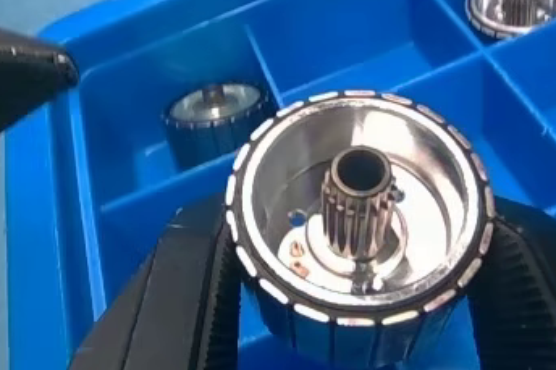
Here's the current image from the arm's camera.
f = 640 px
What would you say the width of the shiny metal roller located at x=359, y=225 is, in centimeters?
3.5cm
